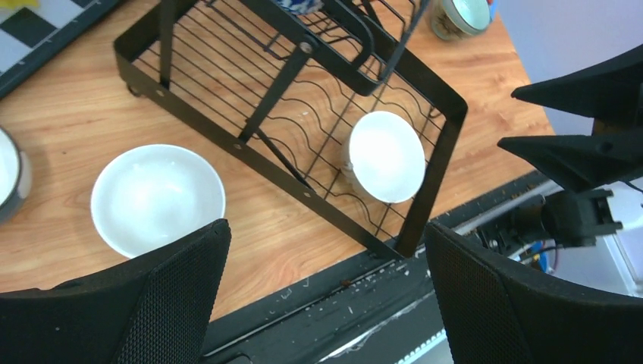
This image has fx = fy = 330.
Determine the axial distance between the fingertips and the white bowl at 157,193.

To be level with the white bowl at 157,193, the gripper must still advance 5.2 inches.

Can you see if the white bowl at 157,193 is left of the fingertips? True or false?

true

